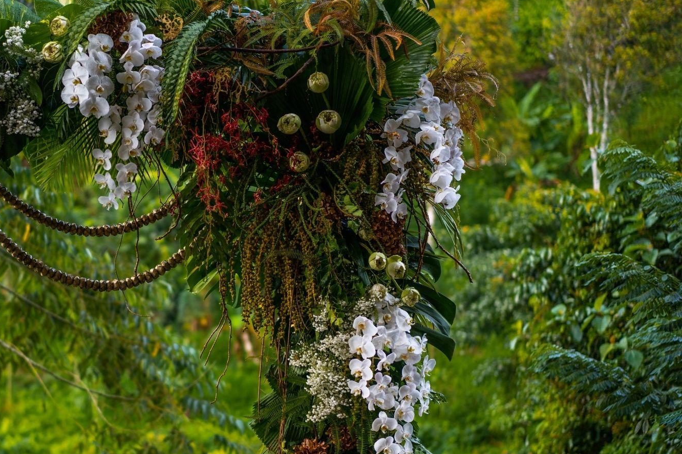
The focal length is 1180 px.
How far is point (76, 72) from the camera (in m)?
3.611
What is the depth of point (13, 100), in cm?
379.9
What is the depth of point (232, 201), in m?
3.821
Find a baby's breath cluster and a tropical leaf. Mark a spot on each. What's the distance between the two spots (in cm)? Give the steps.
Baby's breath cluster: at (6, 77), depth ~ 375.3 cm
Tropical leaf: at (183, 62), depth ~ 355.6 cm
Offset across the image ~ 56.2 cm
Depth offset = 375.3 - 355.6 = 19.7 cm
Straight-line distance = sqrt(offset across the image**2 + depth offset**2) = sqrt(56.2**2 + 19.7**2) = 59.6 cm
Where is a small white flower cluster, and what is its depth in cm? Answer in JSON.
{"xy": [112, 117], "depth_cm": 376.2}
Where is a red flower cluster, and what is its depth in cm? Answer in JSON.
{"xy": [223, 137], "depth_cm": 370.3}
